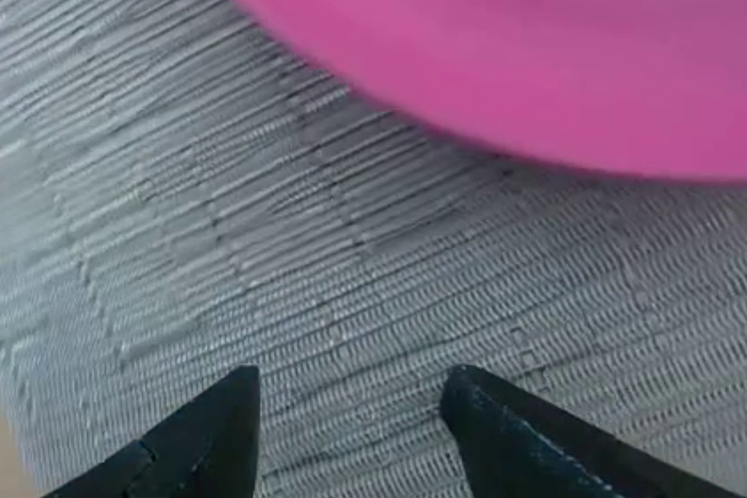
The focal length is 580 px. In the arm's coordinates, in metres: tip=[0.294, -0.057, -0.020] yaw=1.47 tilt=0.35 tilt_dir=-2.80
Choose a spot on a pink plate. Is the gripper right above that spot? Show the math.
Pink plate: at (646, 71)
Where the gripper would land: (360, 390)
Offset right in the picture ≈ 0.046 m
Offset up in the picture ≈ 0.055 m
Picture right, in the arm's axes = (cos(yaw), sin(yaw)) = (cos(1.47), sin(1.47)) = (0.101, 0.995)
Picture up, in the arm's axes = (-sin(yaw), cos(yaw)) = (-0.995, 0.101)
Move = offset right * picture right + offset up * picture up = 0.046 * (0.101, 0.995) + 0.055 * (-0.995, 0.101) = (-0.050, 0.051) m
Goal = tip + move = (0.294, -0.057) + (-0.050, 0.051) = (0.244, -0.006) m
Length of the move = sqrt((-0.050)^2 + 0.051^2) = 0.071 m
Lined up (within 0.02 m)? 0.071 >= 0.02, so no
